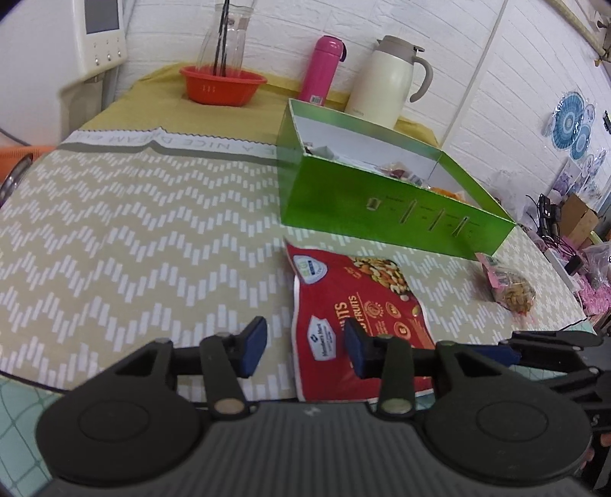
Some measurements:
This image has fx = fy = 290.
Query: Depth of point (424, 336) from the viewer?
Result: Roughly 18.1 centimeters.
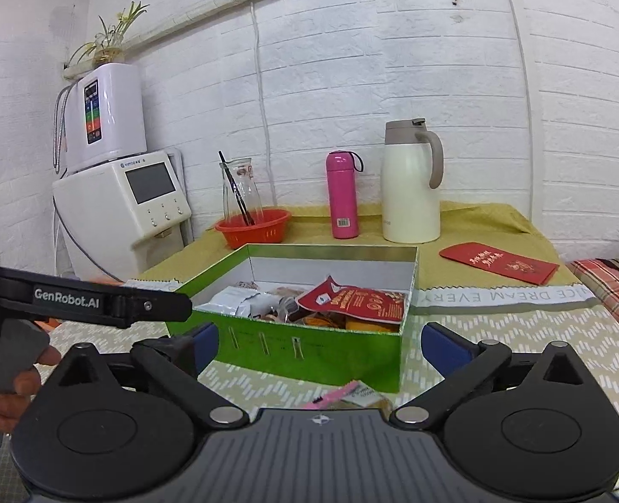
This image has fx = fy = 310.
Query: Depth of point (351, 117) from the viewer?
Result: Roughly 70.7 centimeters.
